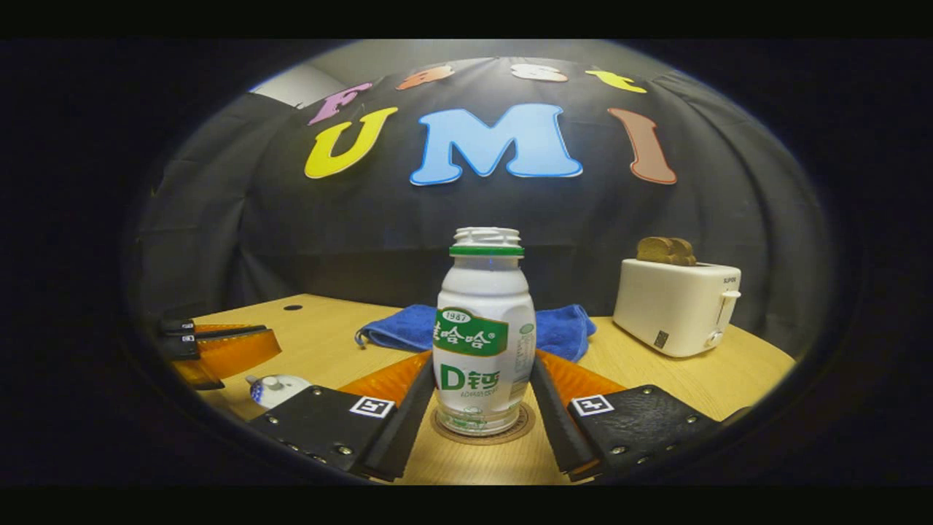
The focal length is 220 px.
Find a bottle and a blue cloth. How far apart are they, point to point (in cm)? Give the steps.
Bottle: at (484, 321), depth ≈ 10.0 cm
Blue cloth: at (403, 332), depth ≈ 29.0 cm
Offset across the image ≈ 11.4 cm
Depth offset = 29.0 - 10.0 = 19.0 cm
Total distance = sqrt(offset across the image^2 + depth offset^2) = sqrt(11.4^2 + 19.0^2) = 22.2 cm
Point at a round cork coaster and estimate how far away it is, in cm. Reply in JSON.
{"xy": [520, 429], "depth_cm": 13.2}
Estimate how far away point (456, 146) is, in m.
0.397
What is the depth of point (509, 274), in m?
0.106
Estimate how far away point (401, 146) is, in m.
0.428
